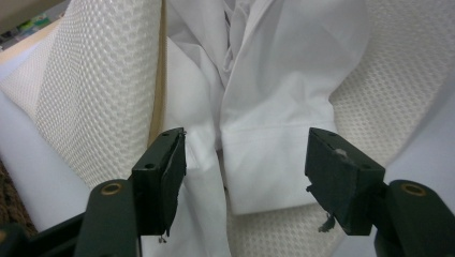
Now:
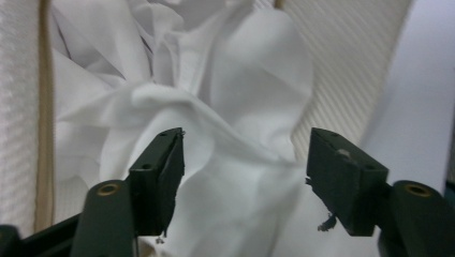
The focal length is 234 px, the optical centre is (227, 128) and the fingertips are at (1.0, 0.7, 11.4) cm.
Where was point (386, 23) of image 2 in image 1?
out of view
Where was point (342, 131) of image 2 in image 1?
[398, 108]
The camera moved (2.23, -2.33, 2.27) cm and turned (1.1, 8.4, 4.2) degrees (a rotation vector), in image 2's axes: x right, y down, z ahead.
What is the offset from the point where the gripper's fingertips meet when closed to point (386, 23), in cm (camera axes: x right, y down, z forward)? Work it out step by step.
In image 1: out of view, so can't triangulate
Depth ~ 12.5 cm
Right of the camera = (x - centre x) * depth / focal length = (386 - 227) * 12.5 / 234 = 8.5 cm
Down from the camera = (y - centre y) * depth / focal length = (23 - 128) * 12.5 / 234 = -5.6 cm
Offset = (right, down, depth) - fingertips = (8.5, -5.6, 12.5) - (1.0, 0.7, 11.4) = (7.5, -6.3, 1.1) cm
If I closed now, would that point be between the fingertips? no
